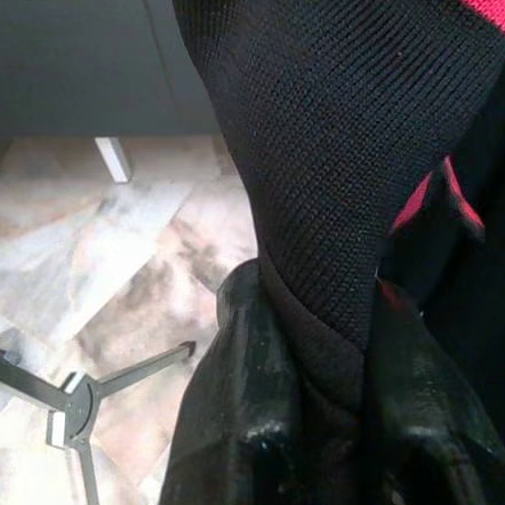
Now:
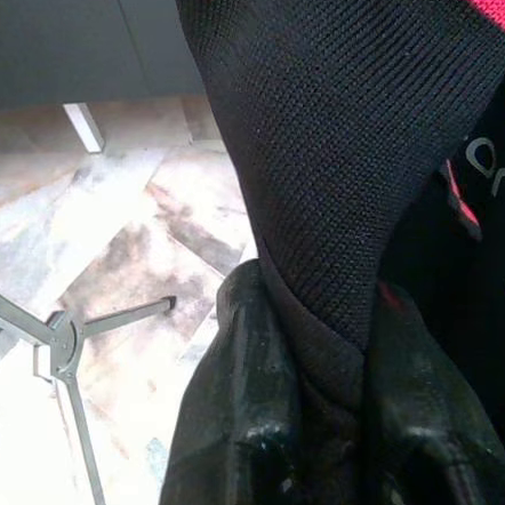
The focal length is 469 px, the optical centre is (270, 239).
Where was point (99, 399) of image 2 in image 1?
[111, 448]
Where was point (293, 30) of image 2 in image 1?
moved
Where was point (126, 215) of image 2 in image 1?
[149, 250]
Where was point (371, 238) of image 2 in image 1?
on the gripper
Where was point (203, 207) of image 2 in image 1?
[227, 247]
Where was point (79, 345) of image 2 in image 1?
[95, 407]
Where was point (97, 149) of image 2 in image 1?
[124, 179]
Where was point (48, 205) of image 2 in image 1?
[72, 234]
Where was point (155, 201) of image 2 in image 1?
[180, 238]
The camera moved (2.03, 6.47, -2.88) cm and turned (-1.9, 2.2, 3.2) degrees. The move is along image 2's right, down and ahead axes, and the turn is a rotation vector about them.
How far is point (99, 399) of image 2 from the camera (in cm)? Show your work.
In image 1: (111, 448)
Lens distortion: small
Without the rotation = (111, 448) rotated by (1.9, -2.2, -3.2) degrees = (105, 441)
Disparity in y = 441 - 399 = 42 px
Pixels from centre = 441 - 239 = 202 px
Depth = (focal length * move down - pixels from centre * move ahead) / disparity = (469 * 6.47 - 202 * (-2.88)) / 42 = (3034.43 - (-581.76)) / 42 = 3616.19 / 42 = 86.1 cm
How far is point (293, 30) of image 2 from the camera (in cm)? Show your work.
In image 1: it moved, so can't triangulate
Depth ≈ 6.5 cm
